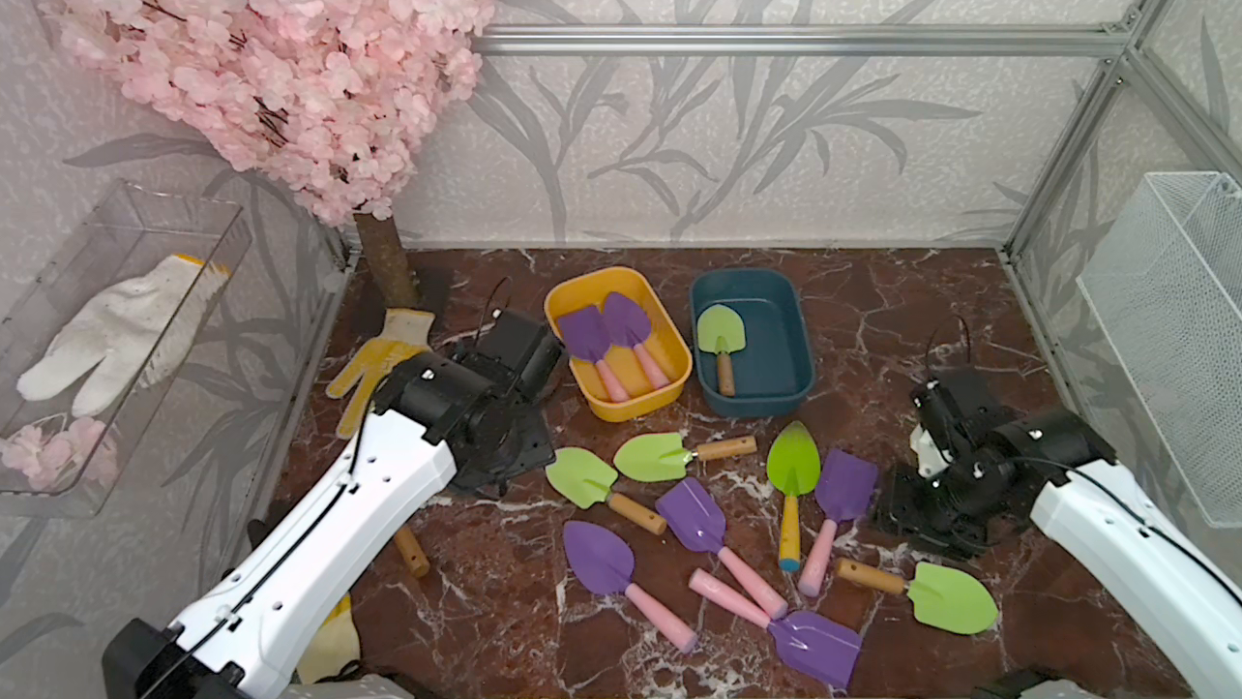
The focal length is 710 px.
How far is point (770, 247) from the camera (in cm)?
124.2
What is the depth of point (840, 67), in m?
1.025
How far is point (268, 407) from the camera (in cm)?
106.1
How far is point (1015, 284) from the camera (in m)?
1.222
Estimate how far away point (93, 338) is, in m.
0.672
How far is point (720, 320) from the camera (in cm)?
111.8
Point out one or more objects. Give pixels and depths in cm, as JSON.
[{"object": "green square shovel wooden handle", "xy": [720, 330], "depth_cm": 110.8}, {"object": "pink cherry blossom tree", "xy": [315, 21], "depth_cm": 67.3}, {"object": "green trowel yellow handle", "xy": [792, 461], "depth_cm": 96.9}, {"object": "white cotton glove", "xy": [140, 330], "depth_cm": 70.4}, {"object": "dark teal storage box", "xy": [774, 375], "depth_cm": 104.6}, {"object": "green shovel", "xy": [407, 544], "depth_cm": 87.6}]
